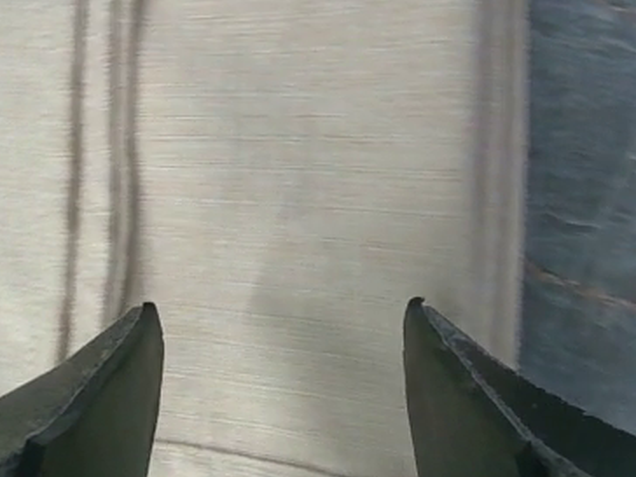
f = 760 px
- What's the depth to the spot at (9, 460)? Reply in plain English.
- The spot at (9, 460) sits 7.5cm from the camera.
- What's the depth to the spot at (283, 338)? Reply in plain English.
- The spot at (283, 338) sits 18.7cm from the camera.
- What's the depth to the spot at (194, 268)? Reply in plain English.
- The spot at (194, 268) sits 19.0cm from the camera.
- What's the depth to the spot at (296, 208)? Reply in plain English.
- The spot at (296, 208) sits 18.3cm from the camera.
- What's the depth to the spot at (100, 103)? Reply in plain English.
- The spot at (100, 103) sits 19.0cm from the camera.
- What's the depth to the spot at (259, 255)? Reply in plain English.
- The spot at (259, 255) sits 18.6cm from the camera.
